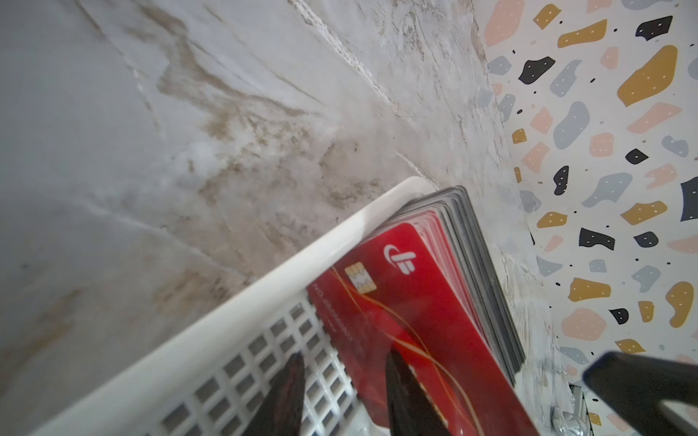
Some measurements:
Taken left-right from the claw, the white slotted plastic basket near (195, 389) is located 4.5 centimetres left.
